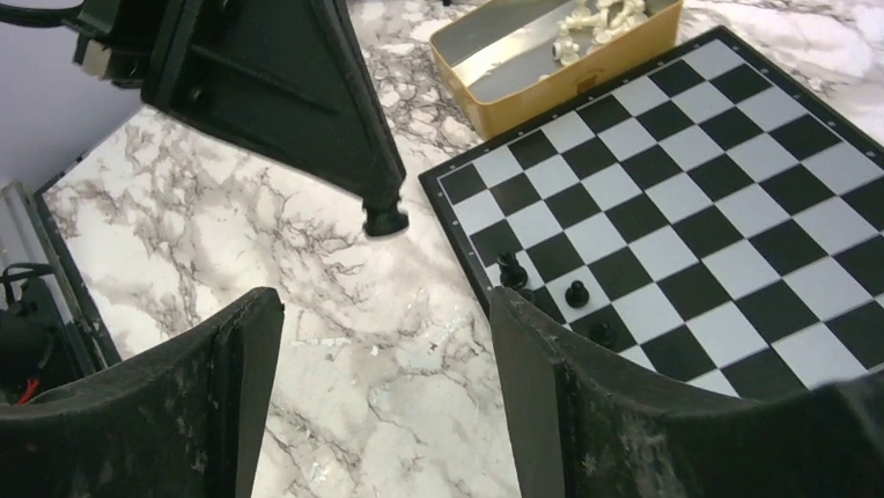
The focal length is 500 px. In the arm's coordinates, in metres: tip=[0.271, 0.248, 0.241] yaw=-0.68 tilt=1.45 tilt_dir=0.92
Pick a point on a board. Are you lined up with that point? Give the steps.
Board: at (686, 192)
Where the gripper would land if it went straight down: (492, 434)
Offset right in the picture ≈ 0.156 m
Offset up in the picture ≈ 0.149 m
Picture right, in the arm's axes = (cos(yaw), sin(yaw)) = (cos(-0.68), sin(-0.68)) = (0.778, -0.629)
Picture up, in the arm's axes = (-sin(yaw), cos(yaw)) = (0.629, 0.778)
Move = offset right × picture right + offset up × picture up = 0.156 × (0.778, -0.629) + 0.149 × (0.629, 0.778) = (0.215, 0.018) m
Target = tip + move = (0.271, 0.248) + (0.215, 0.018) = (0.486, 0.266) m
Distance to move = √(0.215² + 0.018²) = 0.216 m
Lined up (within 0.02 m)? 0.216 ≥ 0.02, so no
